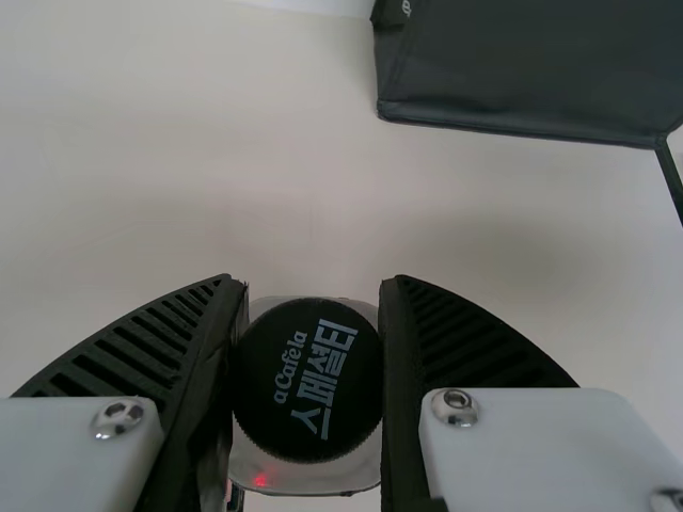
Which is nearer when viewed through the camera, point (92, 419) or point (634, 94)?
point (92, 419)

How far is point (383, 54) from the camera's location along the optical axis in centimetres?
37.3

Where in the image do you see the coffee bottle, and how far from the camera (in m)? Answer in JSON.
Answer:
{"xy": [308, 380], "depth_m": 0.097}

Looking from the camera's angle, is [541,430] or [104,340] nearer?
[541,430]

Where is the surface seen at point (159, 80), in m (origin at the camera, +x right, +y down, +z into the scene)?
(-0.153, -0.142, 0.346)

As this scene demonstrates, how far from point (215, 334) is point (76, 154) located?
0.946 feet

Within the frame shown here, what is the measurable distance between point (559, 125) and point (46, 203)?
0.440 metres

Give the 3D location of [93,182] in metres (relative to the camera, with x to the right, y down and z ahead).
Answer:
(-0.183, -0.049, 0.304)

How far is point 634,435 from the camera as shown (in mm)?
62

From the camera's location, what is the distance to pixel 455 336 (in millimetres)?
92

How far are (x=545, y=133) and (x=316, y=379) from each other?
392mm

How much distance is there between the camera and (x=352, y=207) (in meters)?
0.336

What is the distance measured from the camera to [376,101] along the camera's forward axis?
0.380m

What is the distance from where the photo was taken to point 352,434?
9.6cm

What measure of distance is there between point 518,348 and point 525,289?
27.3 centimetres

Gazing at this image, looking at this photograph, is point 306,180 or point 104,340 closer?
point 104,340

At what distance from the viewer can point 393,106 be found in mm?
369

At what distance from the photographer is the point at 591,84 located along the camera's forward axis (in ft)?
1.181
